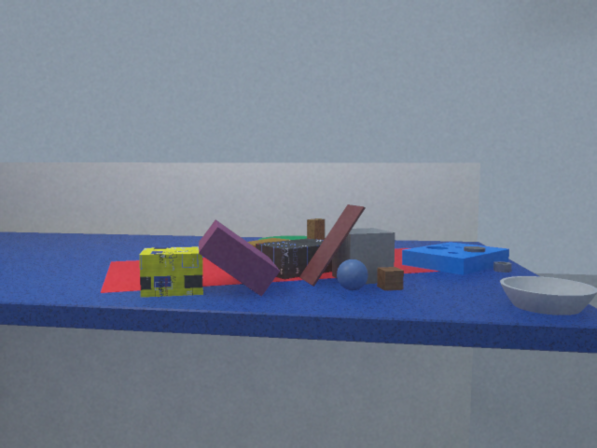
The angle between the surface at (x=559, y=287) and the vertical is 30°.
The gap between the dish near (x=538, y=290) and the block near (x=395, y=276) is 12 cm.
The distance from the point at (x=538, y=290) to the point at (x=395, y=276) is 18 cm.
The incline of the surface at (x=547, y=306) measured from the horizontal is 57°.
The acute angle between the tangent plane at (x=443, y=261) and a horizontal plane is 90°.
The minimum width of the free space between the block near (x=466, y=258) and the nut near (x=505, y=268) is 1 cm.
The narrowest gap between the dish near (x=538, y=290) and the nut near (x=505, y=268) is 16 cm.
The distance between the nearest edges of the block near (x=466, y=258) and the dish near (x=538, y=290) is 14 cm.
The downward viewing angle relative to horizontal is 6°.
